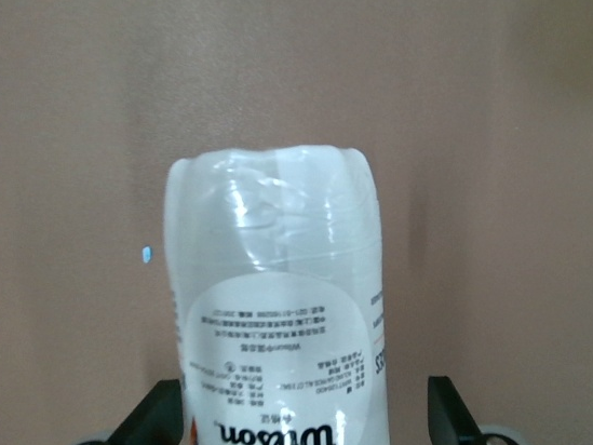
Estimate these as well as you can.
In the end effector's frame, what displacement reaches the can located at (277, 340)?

I'd say 0.6 cm left, 3.3 cm up and 3.9 cm back.

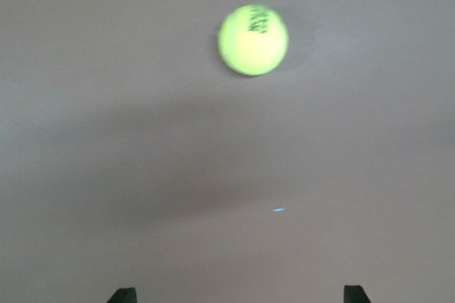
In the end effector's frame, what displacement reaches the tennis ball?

I'd say 0.3 cm right, 15.7 cm up and 18.7 cm forward.

